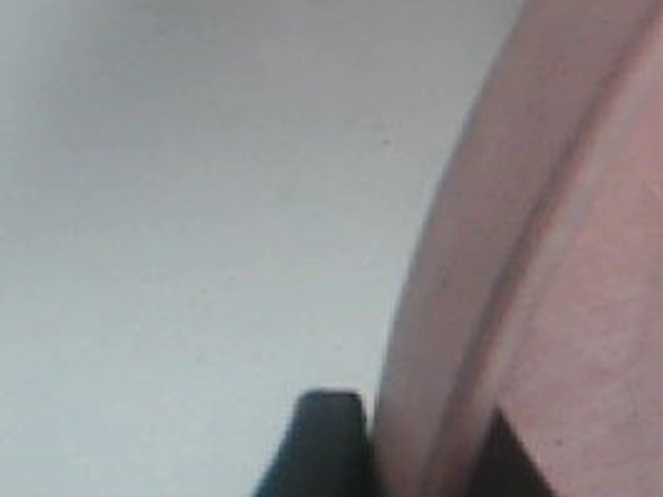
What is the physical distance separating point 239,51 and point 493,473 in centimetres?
12.6

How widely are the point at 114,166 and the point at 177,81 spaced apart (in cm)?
1.8

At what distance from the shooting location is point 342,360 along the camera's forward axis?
0.241 metres

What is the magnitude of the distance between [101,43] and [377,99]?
5.1 centimetres

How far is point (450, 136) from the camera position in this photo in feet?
0.767

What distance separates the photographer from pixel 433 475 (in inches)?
3.80

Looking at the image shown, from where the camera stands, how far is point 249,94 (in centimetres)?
21.4

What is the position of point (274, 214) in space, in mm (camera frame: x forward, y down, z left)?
(224, -6, 10)

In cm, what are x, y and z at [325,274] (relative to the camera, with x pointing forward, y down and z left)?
(23.3, 0.5, 0.1)

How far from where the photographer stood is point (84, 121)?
0.204 meters

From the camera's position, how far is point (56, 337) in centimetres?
21.5

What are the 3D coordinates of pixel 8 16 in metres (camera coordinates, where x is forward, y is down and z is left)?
(0.194, -0.036, 0.050)

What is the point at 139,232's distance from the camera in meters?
0.215

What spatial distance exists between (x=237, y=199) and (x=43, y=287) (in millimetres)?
36

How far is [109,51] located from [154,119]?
14 millimetres

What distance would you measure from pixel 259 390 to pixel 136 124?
57mm

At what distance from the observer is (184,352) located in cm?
22.7

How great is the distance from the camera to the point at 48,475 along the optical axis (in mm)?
224
